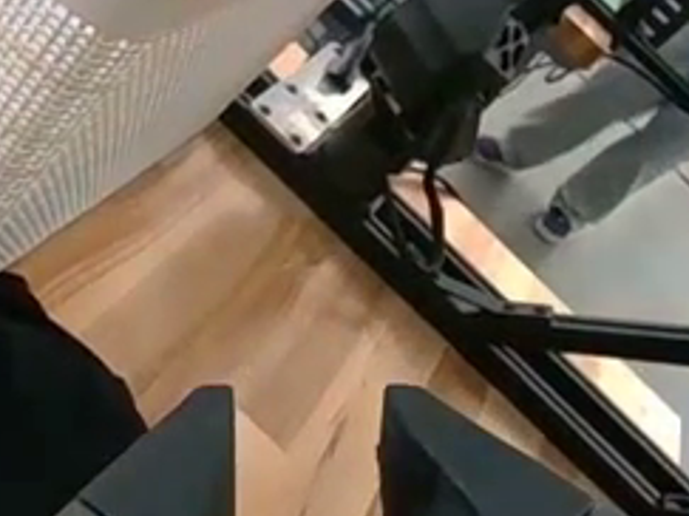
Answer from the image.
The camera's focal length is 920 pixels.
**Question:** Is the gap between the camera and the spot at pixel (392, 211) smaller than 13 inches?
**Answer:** no

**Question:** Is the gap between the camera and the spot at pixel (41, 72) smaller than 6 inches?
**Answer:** no

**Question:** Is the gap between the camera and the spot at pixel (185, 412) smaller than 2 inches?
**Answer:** no

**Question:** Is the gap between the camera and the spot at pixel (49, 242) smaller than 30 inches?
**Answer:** yes

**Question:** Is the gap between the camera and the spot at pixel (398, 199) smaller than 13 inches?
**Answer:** no

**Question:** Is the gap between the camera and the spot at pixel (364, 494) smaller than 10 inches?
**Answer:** no

